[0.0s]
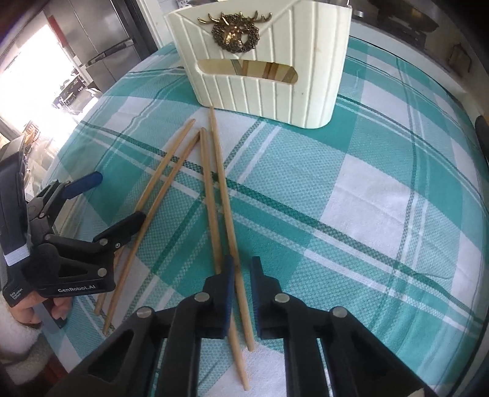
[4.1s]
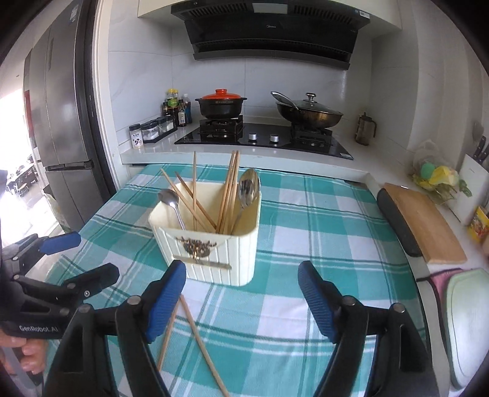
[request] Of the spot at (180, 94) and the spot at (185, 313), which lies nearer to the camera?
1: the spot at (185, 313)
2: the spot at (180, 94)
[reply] 1
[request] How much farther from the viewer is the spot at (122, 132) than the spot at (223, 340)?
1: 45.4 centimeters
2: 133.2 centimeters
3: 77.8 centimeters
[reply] 1
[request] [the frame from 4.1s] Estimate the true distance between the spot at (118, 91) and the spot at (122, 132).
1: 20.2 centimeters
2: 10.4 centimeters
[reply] 1
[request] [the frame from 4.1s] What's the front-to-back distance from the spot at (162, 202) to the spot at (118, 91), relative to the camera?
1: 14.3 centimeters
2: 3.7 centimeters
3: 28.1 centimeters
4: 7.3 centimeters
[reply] 3
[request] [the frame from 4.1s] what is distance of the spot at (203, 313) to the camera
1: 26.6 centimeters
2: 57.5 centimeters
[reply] 1
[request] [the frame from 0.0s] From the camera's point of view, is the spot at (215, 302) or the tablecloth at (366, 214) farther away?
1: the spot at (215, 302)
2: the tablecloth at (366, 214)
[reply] 2
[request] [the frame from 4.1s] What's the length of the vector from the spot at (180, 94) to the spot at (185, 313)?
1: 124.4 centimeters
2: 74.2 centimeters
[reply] 1
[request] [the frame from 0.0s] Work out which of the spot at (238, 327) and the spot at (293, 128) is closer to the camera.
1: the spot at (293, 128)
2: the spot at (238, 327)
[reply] 2
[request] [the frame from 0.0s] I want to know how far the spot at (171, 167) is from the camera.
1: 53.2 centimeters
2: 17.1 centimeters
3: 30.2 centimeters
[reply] 2
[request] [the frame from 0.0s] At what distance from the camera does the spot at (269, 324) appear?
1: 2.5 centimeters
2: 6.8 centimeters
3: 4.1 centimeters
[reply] 2
